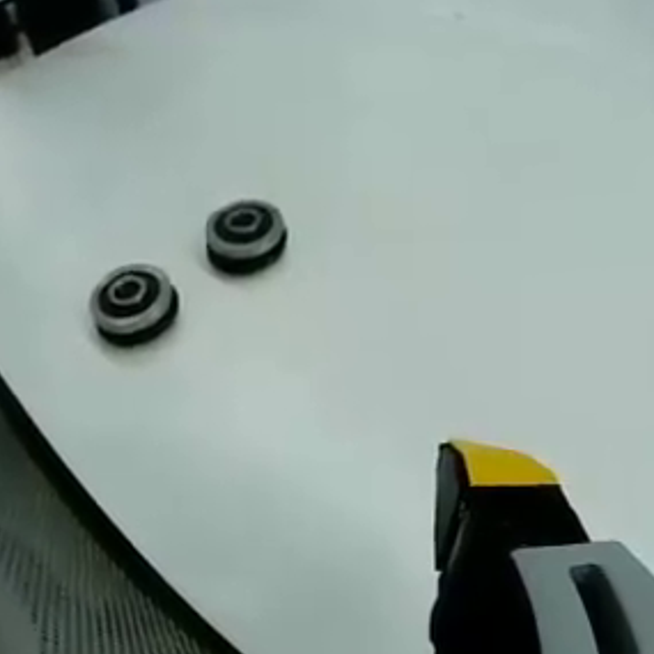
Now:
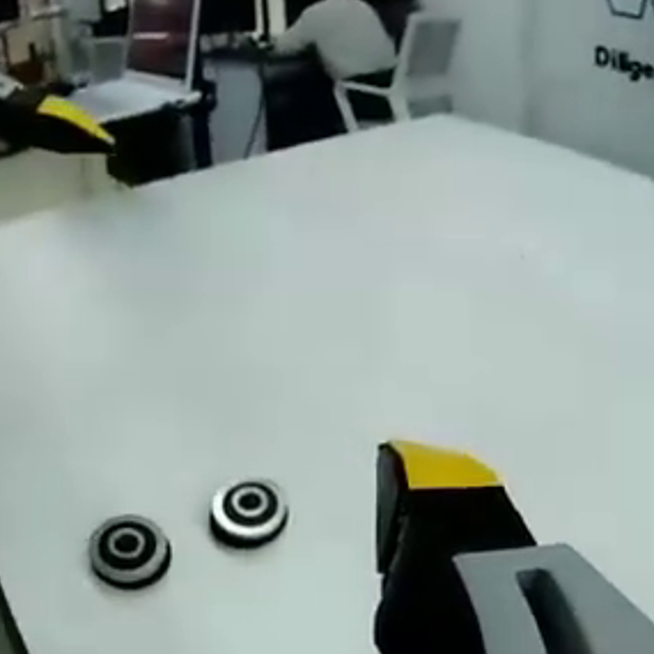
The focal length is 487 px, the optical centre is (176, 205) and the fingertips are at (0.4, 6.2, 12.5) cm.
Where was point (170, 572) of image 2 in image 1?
[178, 313]
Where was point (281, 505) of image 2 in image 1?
[276, 221]
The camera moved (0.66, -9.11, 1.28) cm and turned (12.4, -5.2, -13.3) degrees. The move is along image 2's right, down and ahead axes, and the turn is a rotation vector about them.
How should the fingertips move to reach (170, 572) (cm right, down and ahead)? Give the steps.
In image 1: (178, 313)
Lens distortion: too large to triangulate
Depth ~ 20.9 cm
Right of the camera ~ -0.3 cm
Down from the camera ~ 19.8 cm
From the fingertips = (right, down, depth) - fingertips = (-0.3, 19.8, 20.9) - (0.4, 6.2, 12.5) = (-0.7, 13.6, 8.4) cm
Between the fingers? no
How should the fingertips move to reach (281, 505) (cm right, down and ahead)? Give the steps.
In image 1: (276, 221)
Lens distortion: too large to triangulate
Depth ~ 22.6 cm
Right of the camera ~ 5.7 cm
Down from the camera ~ 16.5 cm
From the fingertips = (right, down, depth) - fingertips = (5.7, 16.5, 22.6) - (0.4, 6.2, 12.5) = (5.3, 10.3, 10.1) cm
Between the fingers? no
